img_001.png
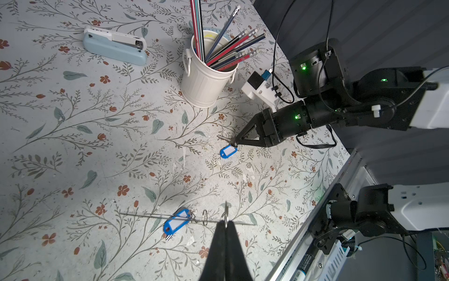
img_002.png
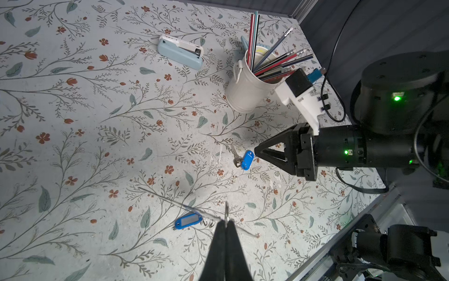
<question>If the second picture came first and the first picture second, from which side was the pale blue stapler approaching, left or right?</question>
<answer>Right.</answer>
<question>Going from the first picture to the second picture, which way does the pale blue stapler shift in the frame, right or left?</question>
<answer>Right.</answer>
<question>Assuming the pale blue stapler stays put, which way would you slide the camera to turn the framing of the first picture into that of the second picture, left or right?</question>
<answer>Left.</answer>
